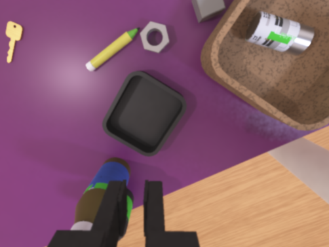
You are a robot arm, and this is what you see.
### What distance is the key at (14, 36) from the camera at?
25.0 centimetres

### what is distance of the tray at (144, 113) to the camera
27.9 centimetres

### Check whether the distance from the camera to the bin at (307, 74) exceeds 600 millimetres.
no

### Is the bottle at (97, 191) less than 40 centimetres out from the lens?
yes

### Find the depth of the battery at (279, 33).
21.9 centimetres

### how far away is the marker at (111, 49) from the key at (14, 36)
13.7 centimetres

